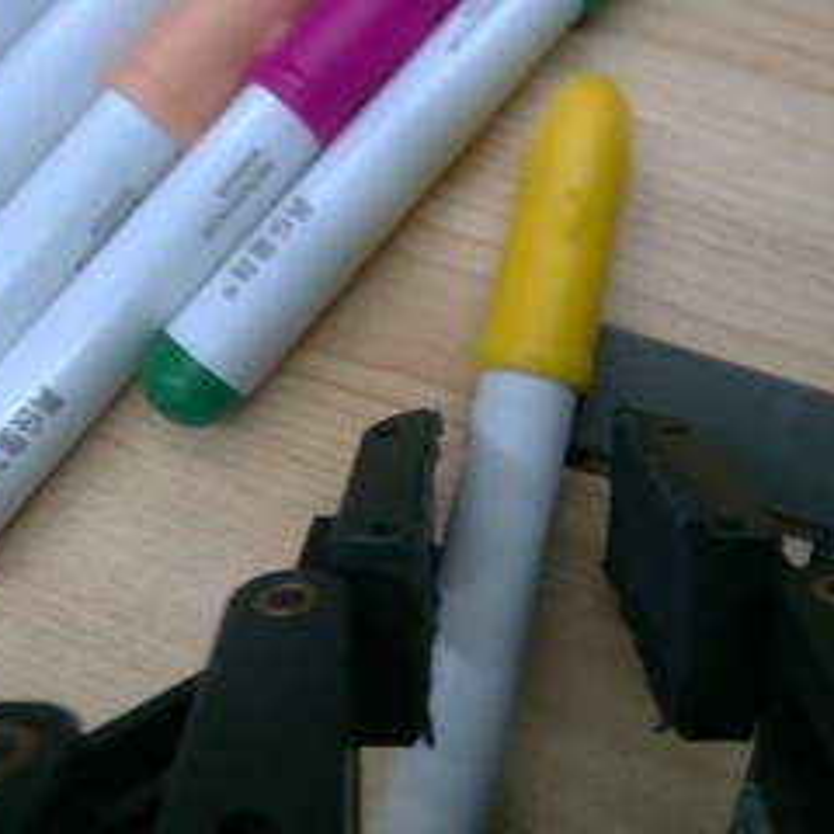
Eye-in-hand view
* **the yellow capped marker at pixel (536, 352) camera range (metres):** 0.109
